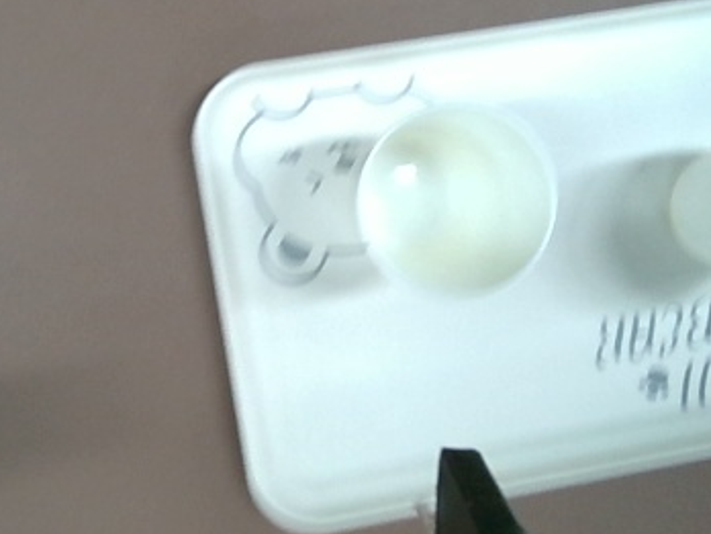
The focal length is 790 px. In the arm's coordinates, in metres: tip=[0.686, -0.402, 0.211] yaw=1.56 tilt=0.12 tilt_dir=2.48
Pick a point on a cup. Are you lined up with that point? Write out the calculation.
Cup: pixel (458, 183)
Where the gripper would land: (201, 324)
Offset right in the picture: about 0.125 m
Offset up in the picture: about 0.065 m
Picture right, in the arm's axes = (cos(yaw), sin(yaw)) = (cos(1.56), sin(1.56)) = (0.011, 1.000)
Picture up, in the arm's axes = (-sin(yaw), cos(yaw)) = (-1.000, 0.011)
Move = offset right * picture right + offset up * picture up = 0.125 * (0.011, 1.000) + 0.065 * (-1.000, 0.011) = (-0.064, 0.126) m
New position = tip + move = (0.686, -0.402) + (-0.064, 0.126) = (0.622, -0.276) m
Length of the move = sqrt((-0.064)^2 + 0.126^2) = 0.141 m
Lined up (within 0.02 m)? 0.141 >= 0.02, so no
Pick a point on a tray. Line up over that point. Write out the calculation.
Tray: pixel (626, 357)
Where the gripper would land: (201, 324)
Offset right in the picture: about 0.211 m
Offset up in the picture: about -0.022 m
Picture right, in the arm's axes = (cos(yaw), sin(yaw)) = (cos(1.56), sin(1.56)) = (0.011, 1.000)
Picture up, in the arm's axes = (-sin(yaw), cos(yaw)) = (-1.000, 0.011)
Move = offset right * picture right + offset up * picture up = 0.211 * (0.011, 1.000) + (-0.022) * (-1.000, 0.011) = (0.024, 0.211) m
New position = tip + move = (0.686, -0.402) + (0.024, 0.211) = (0.710, -0.191) m
Length of the move = sqrt(0.024^2 + 0.211^2) = 0.212 m
Lined up before moving (within 0.02 m)? 0.212 >= 0.02, so no
